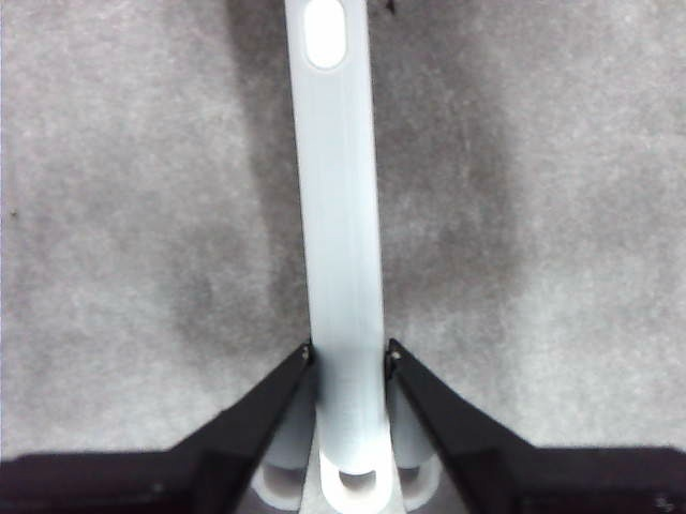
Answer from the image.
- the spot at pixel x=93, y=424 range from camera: 135mm.
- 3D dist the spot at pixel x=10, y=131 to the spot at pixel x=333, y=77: 89mm.
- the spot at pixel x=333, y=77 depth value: 109mm.
